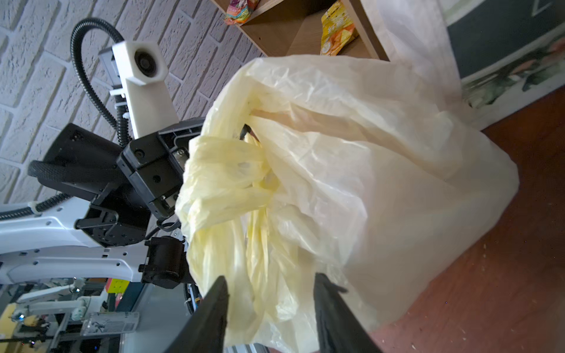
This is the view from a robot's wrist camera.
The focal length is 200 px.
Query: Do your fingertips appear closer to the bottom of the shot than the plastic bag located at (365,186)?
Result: Yes.
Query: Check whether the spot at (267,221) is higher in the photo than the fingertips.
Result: Yes.
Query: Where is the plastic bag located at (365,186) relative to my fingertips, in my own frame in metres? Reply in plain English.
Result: Estimate: 0.048 m to the right, 0.038 m up and 0.022 m forward.
